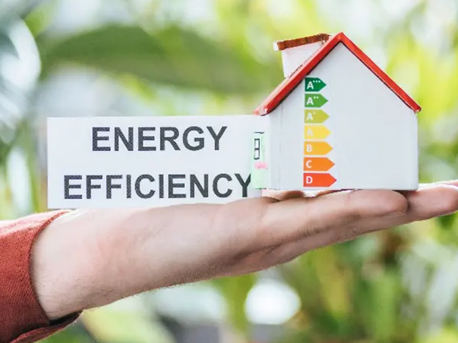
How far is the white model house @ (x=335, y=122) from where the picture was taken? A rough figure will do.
The white model house @ (x=335, y=122) sits about 71 centimeters away.
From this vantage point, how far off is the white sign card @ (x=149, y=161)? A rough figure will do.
Around 71 centimeters.
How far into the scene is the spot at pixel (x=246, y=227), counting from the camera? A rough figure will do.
64 centimeters or so.
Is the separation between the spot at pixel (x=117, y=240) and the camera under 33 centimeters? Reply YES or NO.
NO.
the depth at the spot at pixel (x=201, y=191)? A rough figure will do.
The depth is 71 centimeters.
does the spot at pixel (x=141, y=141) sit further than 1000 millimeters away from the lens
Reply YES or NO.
NO.
